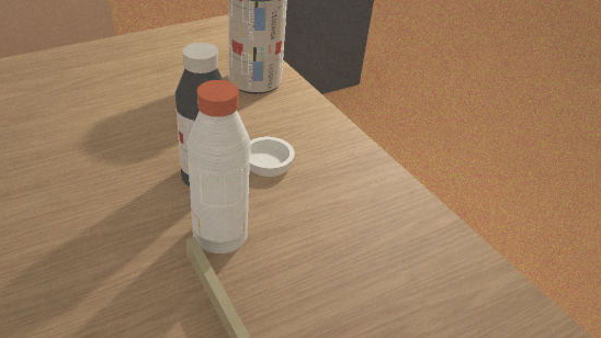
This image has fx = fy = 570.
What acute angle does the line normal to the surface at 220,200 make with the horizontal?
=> ~0°
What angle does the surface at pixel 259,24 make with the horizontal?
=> ~90°
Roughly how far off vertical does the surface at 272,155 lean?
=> ~89°
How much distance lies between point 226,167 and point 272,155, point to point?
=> ~0.170 m
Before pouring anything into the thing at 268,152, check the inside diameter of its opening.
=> ~0.043 m
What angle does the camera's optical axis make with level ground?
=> ~39°
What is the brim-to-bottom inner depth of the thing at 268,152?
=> ~0.010 m
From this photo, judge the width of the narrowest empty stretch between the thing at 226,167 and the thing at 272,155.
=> ~0.063 m
